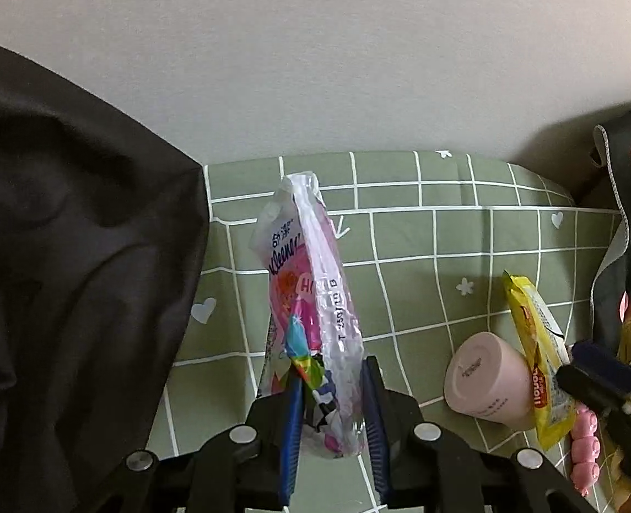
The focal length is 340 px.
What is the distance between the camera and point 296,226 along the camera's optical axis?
0.12 metres

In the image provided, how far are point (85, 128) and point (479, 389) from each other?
0.24 m

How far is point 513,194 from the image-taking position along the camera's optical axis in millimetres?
242

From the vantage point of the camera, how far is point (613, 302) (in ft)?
0.75

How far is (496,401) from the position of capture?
0.531 ft

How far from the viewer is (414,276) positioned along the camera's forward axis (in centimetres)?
23.1

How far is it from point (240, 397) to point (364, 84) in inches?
7.38

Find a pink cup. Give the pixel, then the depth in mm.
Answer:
(486,387), 165 mm

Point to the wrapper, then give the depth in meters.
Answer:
(535, 334), 0.173 meters

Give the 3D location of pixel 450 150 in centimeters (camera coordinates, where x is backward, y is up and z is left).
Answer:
(-24.5, 8.6, -10.5)

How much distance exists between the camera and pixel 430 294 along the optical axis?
0.23 m

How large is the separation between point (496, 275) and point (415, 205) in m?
0.09

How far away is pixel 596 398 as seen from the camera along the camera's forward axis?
0.12 meters

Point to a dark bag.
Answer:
(31, 268)

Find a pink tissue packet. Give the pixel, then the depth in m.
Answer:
(304, 268), 0.118 m

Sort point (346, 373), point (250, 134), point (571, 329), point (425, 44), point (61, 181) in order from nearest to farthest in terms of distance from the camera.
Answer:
point (346, 373)
point (61, 181)
point (425, 44)
point (250, 134)
point (571, 329)

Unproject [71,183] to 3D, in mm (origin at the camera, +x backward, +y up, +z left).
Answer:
(-138, 41, 124)

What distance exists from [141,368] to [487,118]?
0.28m

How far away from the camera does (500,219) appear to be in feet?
0.76

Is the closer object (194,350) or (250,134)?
(194,350)

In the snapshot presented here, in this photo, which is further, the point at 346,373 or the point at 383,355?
the point at 383,355

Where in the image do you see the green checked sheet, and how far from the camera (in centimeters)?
(445, 246), 23.7 centimeters
